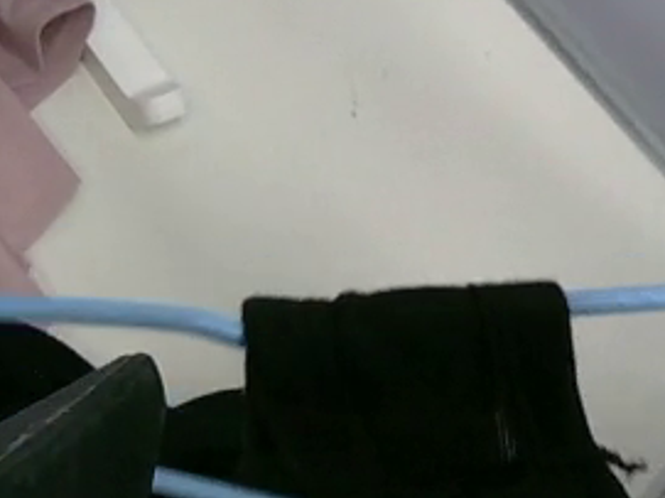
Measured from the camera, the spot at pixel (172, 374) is 19.7 inches away.
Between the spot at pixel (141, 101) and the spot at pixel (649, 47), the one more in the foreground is the spot at pixel (141, 101).
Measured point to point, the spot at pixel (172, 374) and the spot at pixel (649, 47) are 18.1 inches apart.
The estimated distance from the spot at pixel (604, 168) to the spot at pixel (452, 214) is 5.3 inches.
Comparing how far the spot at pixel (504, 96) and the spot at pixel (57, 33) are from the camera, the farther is the spot at pixel (504, 96).
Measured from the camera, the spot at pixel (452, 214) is 23.7 inches away.
